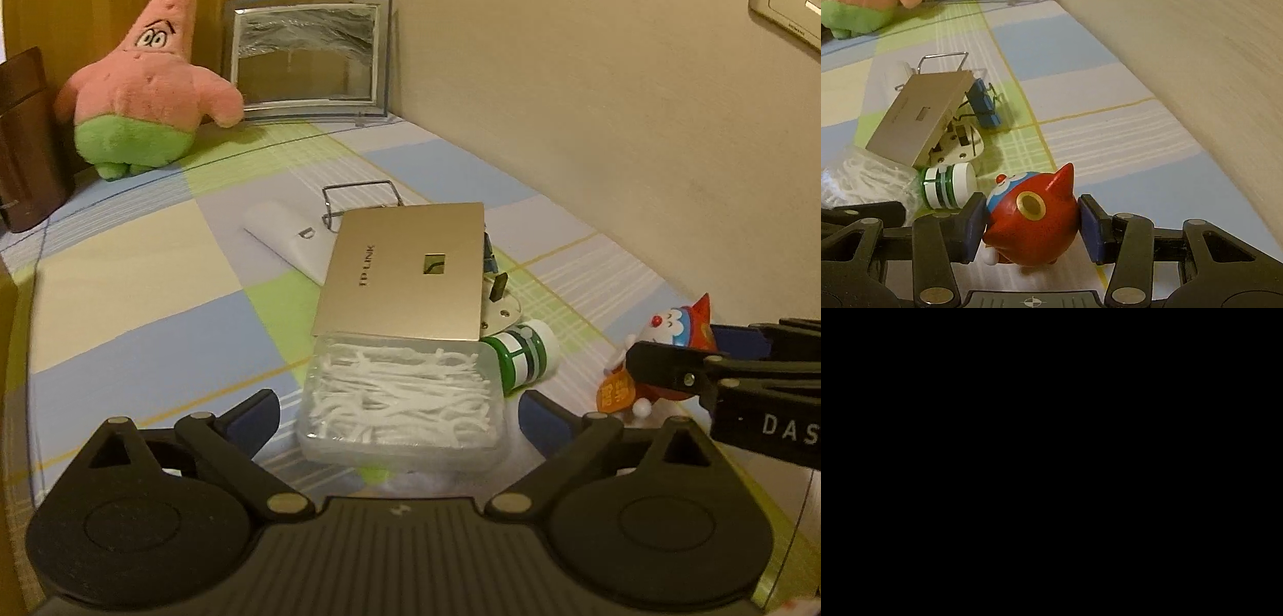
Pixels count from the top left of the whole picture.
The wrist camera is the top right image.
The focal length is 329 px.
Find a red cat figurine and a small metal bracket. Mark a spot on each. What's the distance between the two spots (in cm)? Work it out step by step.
Red cat figurine: pixel (1030, 222), depth ≈ 11.7 cm
Small metal bracket: pixel (958, 148), depth ≈ 23.9 cm
Offset in the image plane ≈ 5.7 cm
Depth offset = 23.9 - 11.7 = 12.2 cm
Total distance = √(offset in the image plane² + depth offset²) = √(5.7² + 12.2²) = 13.5 cm
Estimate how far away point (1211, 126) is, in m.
0.23
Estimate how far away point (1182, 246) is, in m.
0.08
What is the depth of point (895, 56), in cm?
41.7
